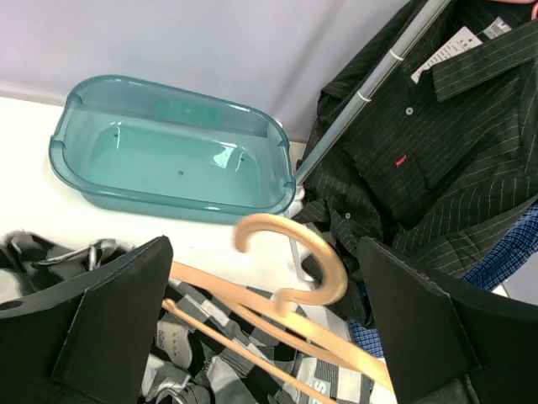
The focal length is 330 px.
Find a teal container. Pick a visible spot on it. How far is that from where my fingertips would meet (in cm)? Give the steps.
Where the fingertips would meet: pixel (266, 247), depth ≈ 14.9 cm
Teal container: pixel (145, 147), depth ≈ 59.5 cm
Forward = object depth - fingertip depth = 59.5 - 14.9 = 44.6 cm
Right of the fingertips ≈ -22.6 cm
Down from the fingertips ≈ -12.4 cm
Straight-line distance = √(forward² + right² + down²) = √(44.6² + (-22.6)² + (-12.4)²) = 51.5 cm
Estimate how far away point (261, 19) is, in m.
0.536
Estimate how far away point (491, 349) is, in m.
0.063
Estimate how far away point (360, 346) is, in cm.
51.2
